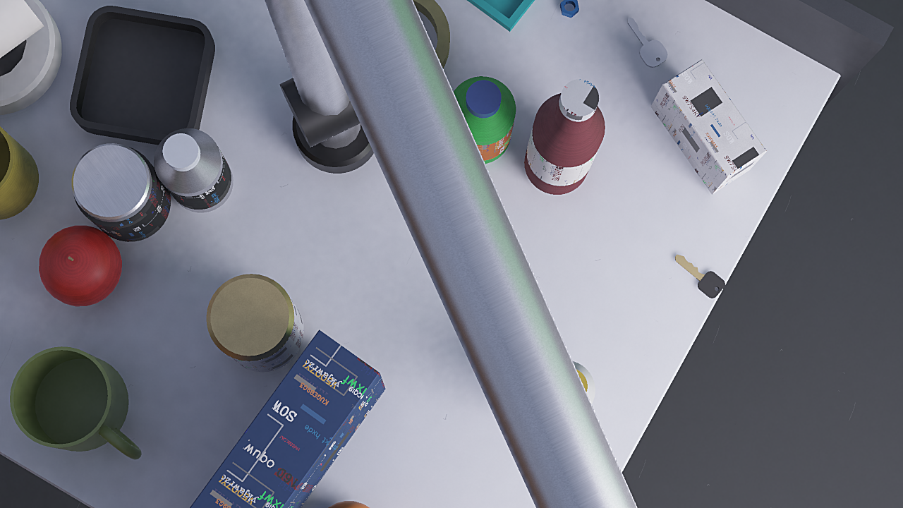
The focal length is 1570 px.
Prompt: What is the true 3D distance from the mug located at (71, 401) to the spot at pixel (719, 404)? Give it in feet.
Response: Measured point to point, the mug located at (71, 401) and the spot at pixel (719, 404) are 3.2ft apart.

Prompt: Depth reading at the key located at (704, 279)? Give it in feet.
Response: The distance between the lens and the key located at (704, 279) is 4.7ft.

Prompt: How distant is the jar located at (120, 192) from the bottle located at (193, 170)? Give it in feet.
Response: From the bottle located at (193, 170) to the jar located at (120, 192) it is 0.2ft.

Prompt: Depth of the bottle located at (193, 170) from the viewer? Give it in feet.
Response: The bottle located at (193, 170) lies at roughly 4.4ft from the camera.

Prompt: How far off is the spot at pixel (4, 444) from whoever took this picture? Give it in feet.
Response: The depth of the spot at pixel (4, 444) is 4.6ft.

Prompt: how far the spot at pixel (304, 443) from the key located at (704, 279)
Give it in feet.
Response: Measured point to point, the spot at pixel (304, 443) and the key located at (704, 279) are 1.4ft apart.

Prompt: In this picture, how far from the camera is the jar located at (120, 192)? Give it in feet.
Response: From where the picture was taken, the jar located at (120, 192) is about 4.4ft away.

